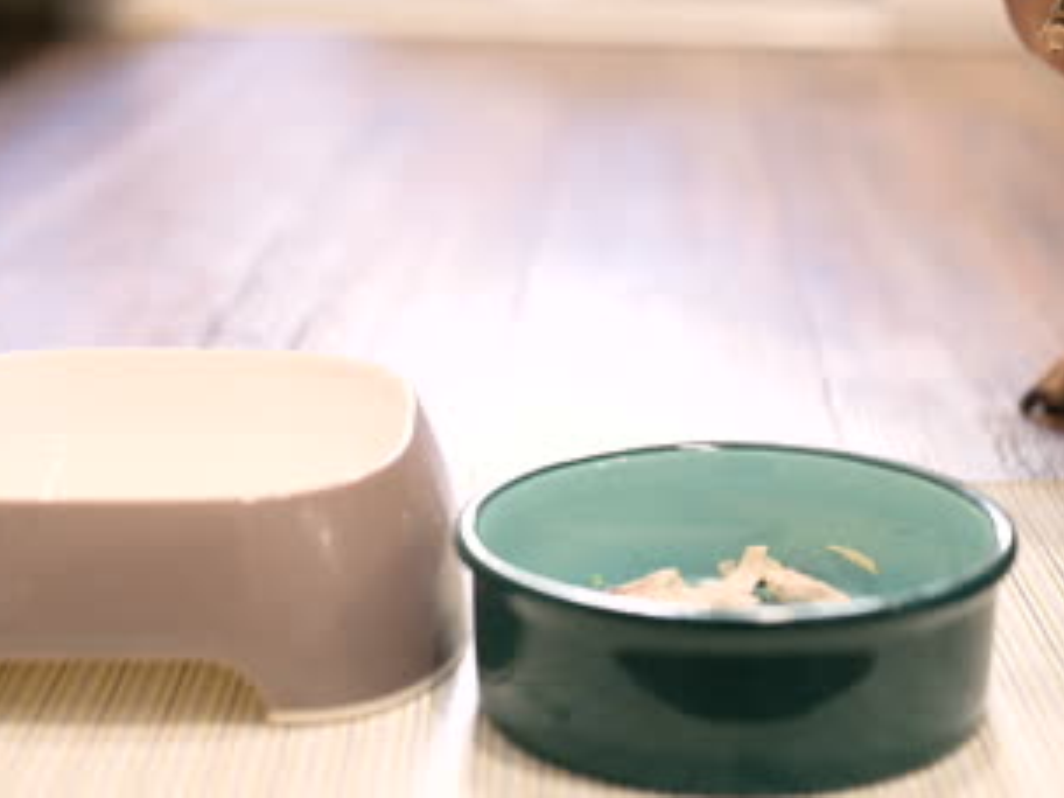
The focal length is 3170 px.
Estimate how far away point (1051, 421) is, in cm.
114.8
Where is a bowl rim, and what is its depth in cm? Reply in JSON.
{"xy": [743, 617], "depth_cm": 80.8}
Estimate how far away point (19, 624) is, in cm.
85.4
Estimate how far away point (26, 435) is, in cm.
95.0
